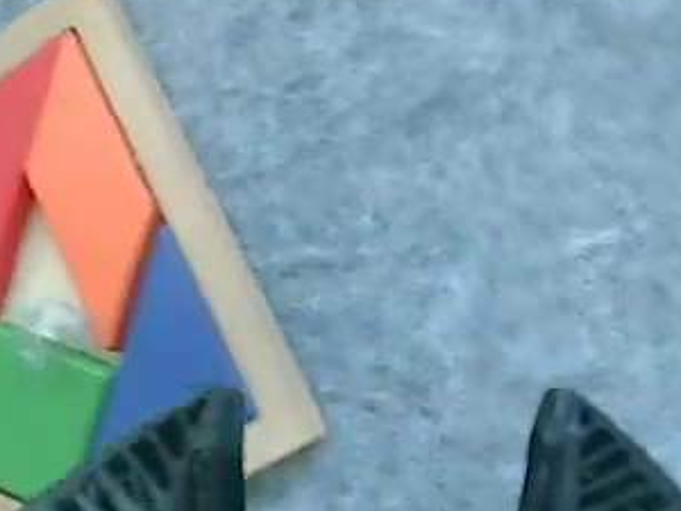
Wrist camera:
What's the distance to the surface at (639,185) from the camera position, in inches? Round it. Leave out the unit. 8
How much distance separates the camera from the surface at (160,66), in inches? Round it. Leave out the unit. 9
Which has the lower depth value, the surface at (591,380) or the surface at (196,62)? surface at (591,380)
Quick one: depth of the surface at (341,464), in inches? Round it. Leave out the unit. 9
How far from the camera would you say the surface at (477,300) is, in inches? Round it. Leave out the unit. 8
